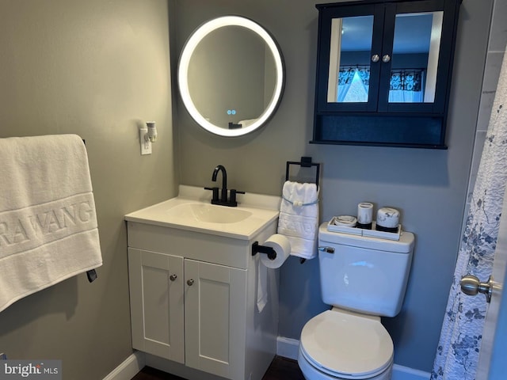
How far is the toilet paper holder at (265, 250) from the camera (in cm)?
168.7
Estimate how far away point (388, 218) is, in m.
1.733
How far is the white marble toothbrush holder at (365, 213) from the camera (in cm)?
178.5
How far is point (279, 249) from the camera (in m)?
1.695
